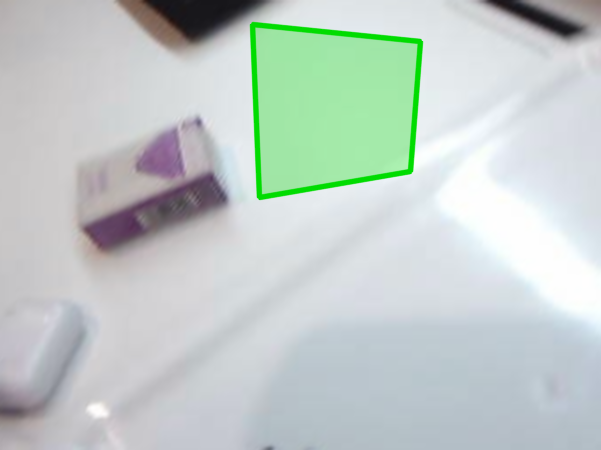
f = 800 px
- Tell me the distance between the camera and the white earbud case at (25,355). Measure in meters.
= 0.387
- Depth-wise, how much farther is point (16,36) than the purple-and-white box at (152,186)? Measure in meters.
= 0.249
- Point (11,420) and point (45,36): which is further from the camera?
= point (45,36)
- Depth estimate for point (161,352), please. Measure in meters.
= 0.388
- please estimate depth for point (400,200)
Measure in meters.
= 0.400
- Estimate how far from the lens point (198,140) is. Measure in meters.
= 0.446
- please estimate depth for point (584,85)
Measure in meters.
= 0.411
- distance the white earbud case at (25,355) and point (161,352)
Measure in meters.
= 0.061
